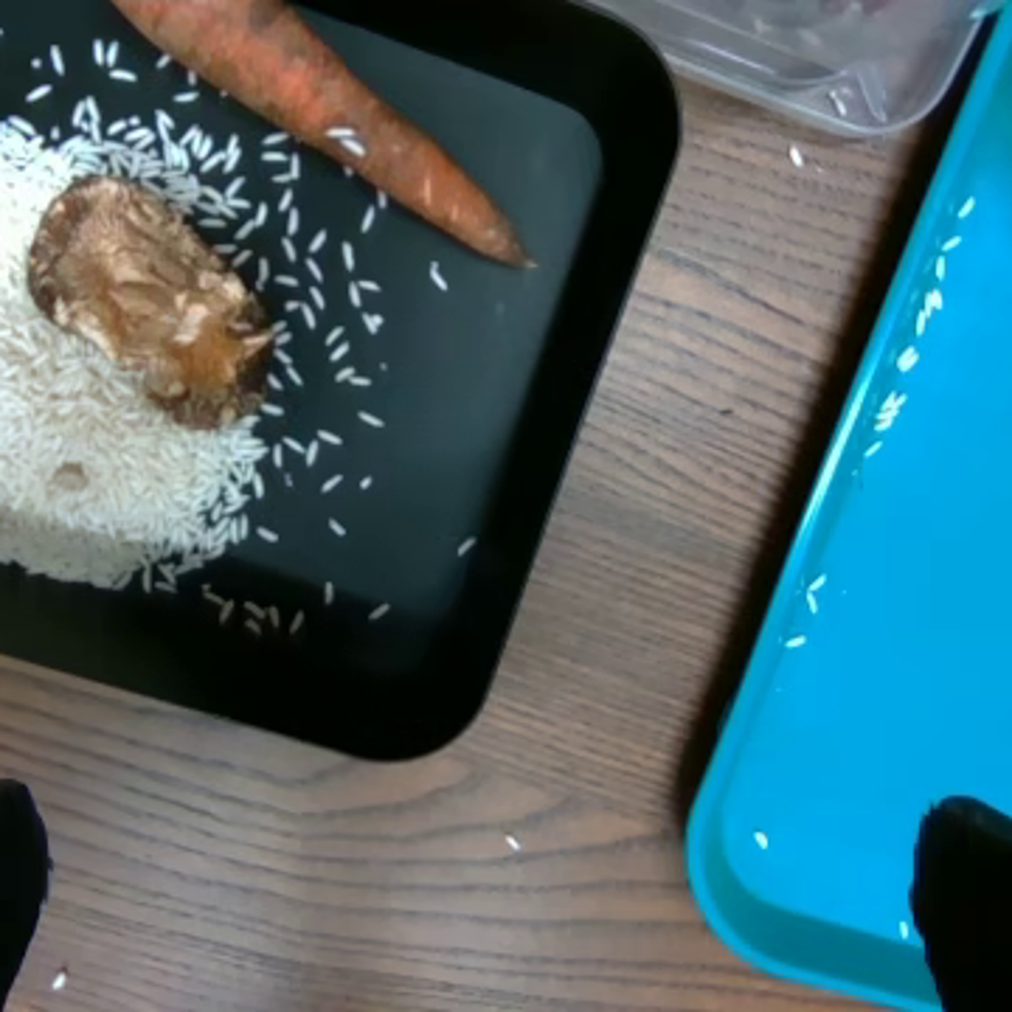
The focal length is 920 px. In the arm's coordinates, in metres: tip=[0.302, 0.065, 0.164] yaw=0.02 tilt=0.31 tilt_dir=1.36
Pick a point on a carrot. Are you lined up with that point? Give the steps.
Carrot: pixel (245, 43)
Going straight down, the gripper lands at: (436, 538)
Offset right in the image ≈ -0.047 m
Offset up in the image ≈ 0.124 m
Image right, in the arm's axes = (cos(yaw), sin(yaw)) = (cos(0.02), sin(0.02)) = (1.000, 0.020)
Image up, in the arm's axes = (-sin(yaw), cos(yaw)) = (-0.020, 1.000)
Move = offset right * image right + offset up * image up = -0.047 * (1.000, 0.020) + 0.124 * (-0.020, 1.000) = (-0.049, 0.123) m
Target = tip + move = (0.302, 0.065) + (-0.049, 0.123) = (0.253, 0.188) m
Length of the move = sqrt((-0.049)^2 + 0.123^2) = 0.132 m
Lined up (within 0.02 m)? 0.132 >= 0.02, so no
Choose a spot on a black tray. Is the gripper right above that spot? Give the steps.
Black tray: pixel (527, 80)
Going straight down, the gripper lands at: (436, 538)
Offset right in the image ≈ 0.023 m
Offset up in the image ≈ 0.123 m
Image right, in the arm's axes = (cos(yaw), sin(yaw)) = (cos(0.02), sin(0.02)) = (1.000, 0.020)
Image up, in the arm's axes = (-sin(yaw), cos(yaw)) = (-0.020, 1.000)
Move = offset right * image right + offset up * image up = 0.023 * (1.000, 0.020) + 0.123 * (-0.020, 1.000) = (0.021, 0.123) m
Target = tip + move = (0.302, 0.065) + (0.021, 0.123) = (0.323, 0.188) m
Length of the move = sqrt(0.021^2 + 0.123^2) = 0.125 m
Lined up (within 0.02 m)? 0.125 >= 0.02, so no
